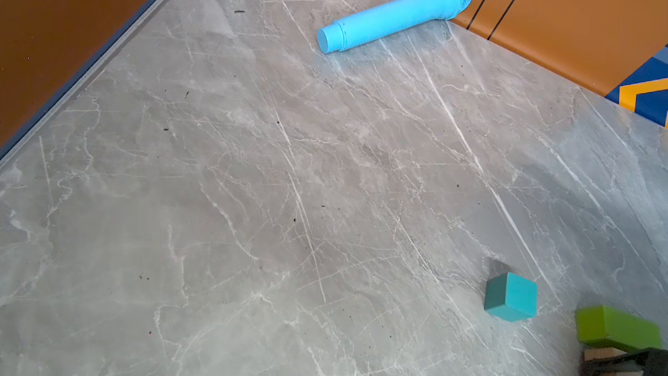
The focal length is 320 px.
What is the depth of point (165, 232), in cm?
26.6
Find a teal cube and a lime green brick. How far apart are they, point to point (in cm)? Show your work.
Teal cube: at (510, 294), depth: about 27.9 cm
Lime green brick: at (607, 327), depth: about 28.9 cm
Difference across the image: about 9.6 cm
Depth difference = 28.9 - 27.9 = 1.0 cm
Straight-line distance = sqrt(difference across the image^2 + depth difference^2) = sqrt(9.6^2 + 1.0^2) = 9.7 cm
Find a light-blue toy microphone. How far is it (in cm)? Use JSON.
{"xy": [443, 0], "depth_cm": 41.7}
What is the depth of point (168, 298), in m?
0.248
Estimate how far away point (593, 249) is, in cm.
36.0
